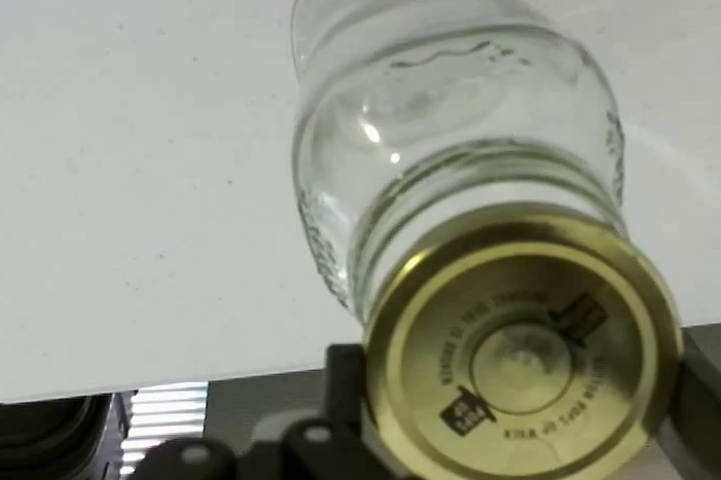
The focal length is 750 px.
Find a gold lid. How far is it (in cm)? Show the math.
Location: (521, 335)
Endpoints: (372, 314), (670, 396)
Span in the image = √((670 - 372)² + (396 - 314)²) = 309 px
True span ≈ 6.4 cm
Depth = focal length × true span / span in the image = 750 × 6.4 / 309 = 15.5 cm
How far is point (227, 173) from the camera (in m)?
0.328
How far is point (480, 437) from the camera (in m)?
0.159
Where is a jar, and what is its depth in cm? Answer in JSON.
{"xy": [458, 157], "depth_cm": 17.6}
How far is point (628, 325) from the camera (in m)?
0.154
